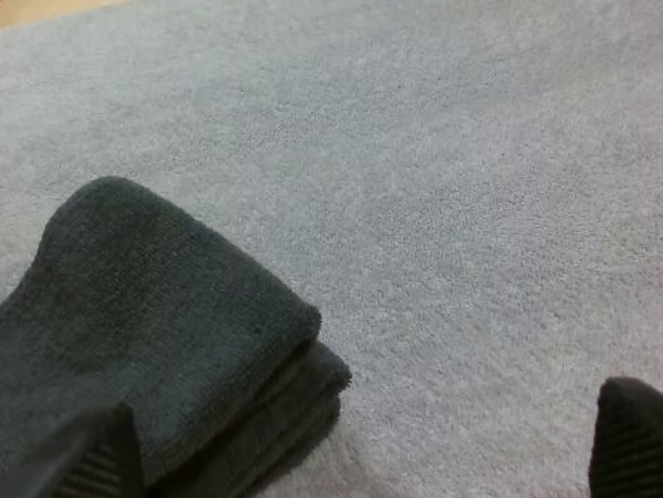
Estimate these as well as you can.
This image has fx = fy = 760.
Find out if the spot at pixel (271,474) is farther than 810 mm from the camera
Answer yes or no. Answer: No
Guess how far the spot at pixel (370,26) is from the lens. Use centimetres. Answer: Somewhere near 58.0 cm.
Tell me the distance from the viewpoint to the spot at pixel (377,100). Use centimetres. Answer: The camera is 52.1 cm from the spot at pixel (377,100).
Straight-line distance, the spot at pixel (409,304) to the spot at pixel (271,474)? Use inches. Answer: Best guess: 4.5 in.
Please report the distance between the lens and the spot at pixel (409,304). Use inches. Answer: Roughly 15.9 in.
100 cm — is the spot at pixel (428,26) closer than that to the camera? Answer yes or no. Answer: Yes
